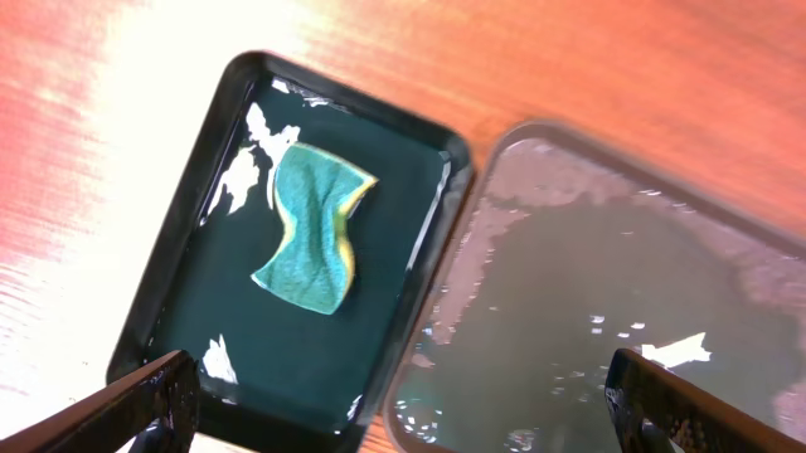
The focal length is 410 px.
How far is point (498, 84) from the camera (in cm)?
34.0
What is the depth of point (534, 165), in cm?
34.2
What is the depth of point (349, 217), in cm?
32.9
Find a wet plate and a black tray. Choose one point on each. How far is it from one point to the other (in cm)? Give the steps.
Wet plate: pixel (606, 263), depth ≈ 35.0 cm
Black tray: pixel (315, 360), depth ≈ 33.0 cm
Gap in the image plane ≈ 25.7 cm
Depth gap = 35.0 - 33.0 = 2.0 cm
Distance = √(gap in the image plane² + depth gap²) = √(25.7² + 2.0²) = 25.8 cm
